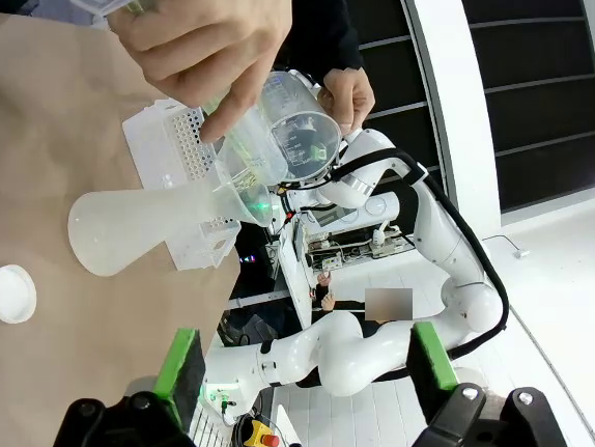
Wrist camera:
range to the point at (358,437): 256 centimetres.
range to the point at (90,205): 38 centimetres.
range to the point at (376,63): 404 centimetres.
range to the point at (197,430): 74 centimetres.
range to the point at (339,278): 482 centimetres.
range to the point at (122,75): 57 centimetres.
